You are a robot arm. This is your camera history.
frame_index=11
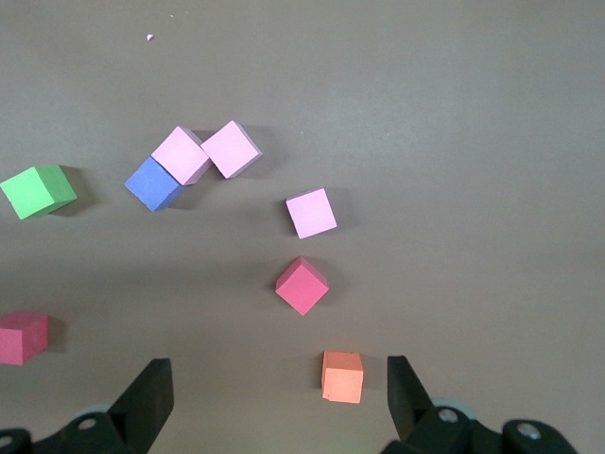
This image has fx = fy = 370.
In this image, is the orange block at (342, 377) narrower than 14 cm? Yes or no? Yes.
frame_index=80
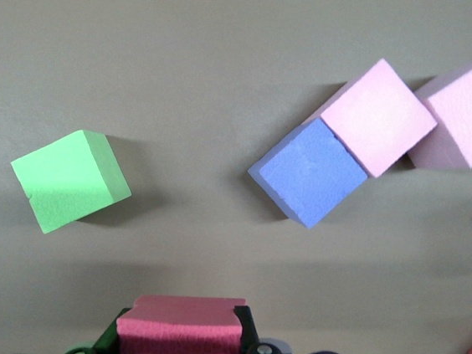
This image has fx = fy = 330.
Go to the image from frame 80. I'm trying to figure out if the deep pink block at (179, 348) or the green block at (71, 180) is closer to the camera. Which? The deep pink block.
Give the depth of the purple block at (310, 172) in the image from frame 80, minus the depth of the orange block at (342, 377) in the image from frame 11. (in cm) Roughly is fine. -36 cm.
